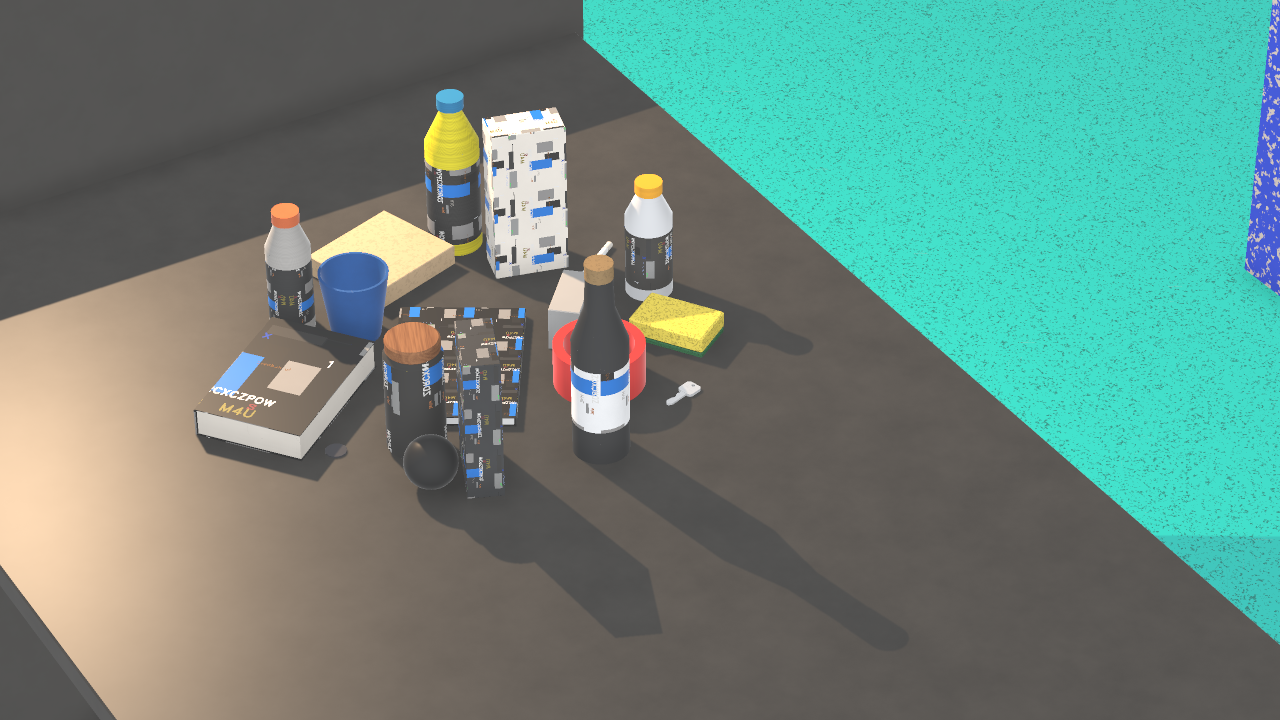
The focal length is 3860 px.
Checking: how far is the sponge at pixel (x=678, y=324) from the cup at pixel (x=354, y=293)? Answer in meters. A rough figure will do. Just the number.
0.3
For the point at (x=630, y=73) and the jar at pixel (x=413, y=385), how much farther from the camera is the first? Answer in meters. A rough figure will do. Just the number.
2.2
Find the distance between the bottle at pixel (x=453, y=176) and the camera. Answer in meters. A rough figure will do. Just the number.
4.2
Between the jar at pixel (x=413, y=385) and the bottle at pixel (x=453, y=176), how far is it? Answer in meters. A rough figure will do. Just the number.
0.4
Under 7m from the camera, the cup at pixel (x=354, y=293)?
yes
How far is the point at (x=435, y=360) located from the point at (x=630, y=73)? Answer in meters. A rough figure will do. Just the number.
2.2
